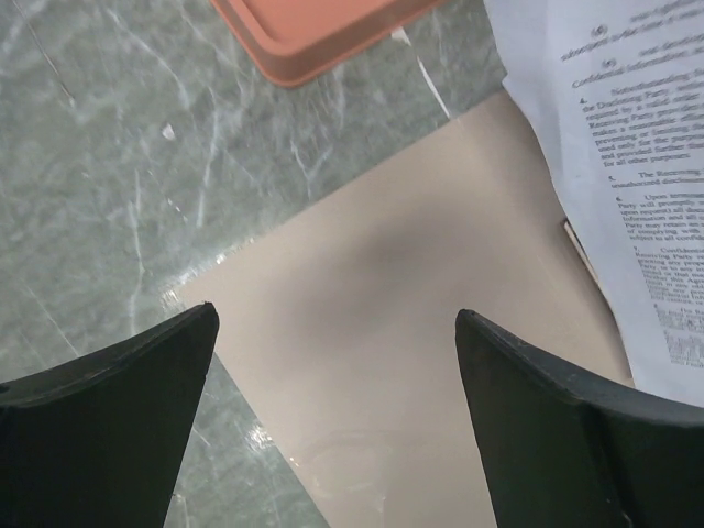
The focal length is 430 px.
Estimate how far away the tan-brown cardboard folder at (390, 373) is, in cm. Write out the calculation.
True size ≈ 26.1 cm
Edges: (276, 444), (579, 257)
Size in pixels = √((579 − 276)² + (444 − 257)²) = 356 px
Depth = focal length × true size / size in pixels = 430 × 26.1 / 356 = 31.5 cm
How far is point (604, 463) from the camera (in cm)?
6.3
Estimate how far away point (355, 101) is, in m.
0.303
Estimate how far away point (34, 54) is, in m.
0.290
